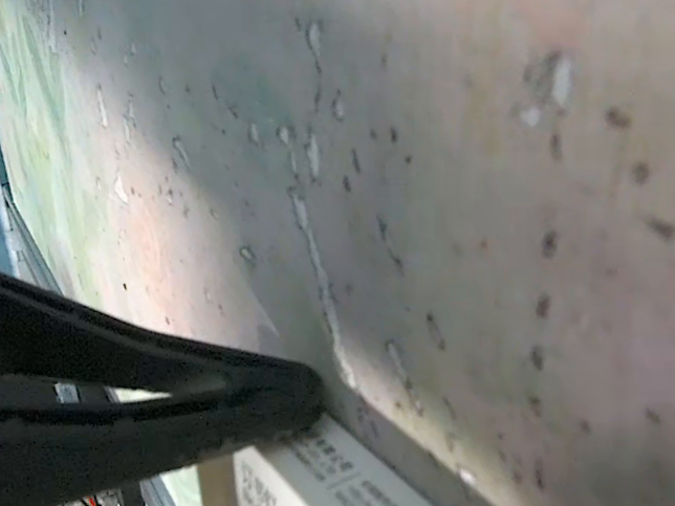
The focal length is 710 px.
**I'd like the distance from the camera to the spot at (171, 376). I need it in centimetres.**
About 12.0 cm from the camera.

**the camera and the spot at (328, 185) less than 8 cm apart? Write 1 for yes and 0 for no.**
0

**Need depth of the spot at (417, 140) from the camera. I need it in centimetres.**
Maybe 8.6 cm.

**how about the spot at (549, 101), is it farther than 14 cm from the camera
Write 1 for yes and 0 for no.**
0

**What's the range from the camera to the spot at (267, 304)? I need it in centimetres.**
Somewhere near 14.3 cm.

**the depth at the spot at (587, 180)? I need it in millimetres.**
About 64 mm.

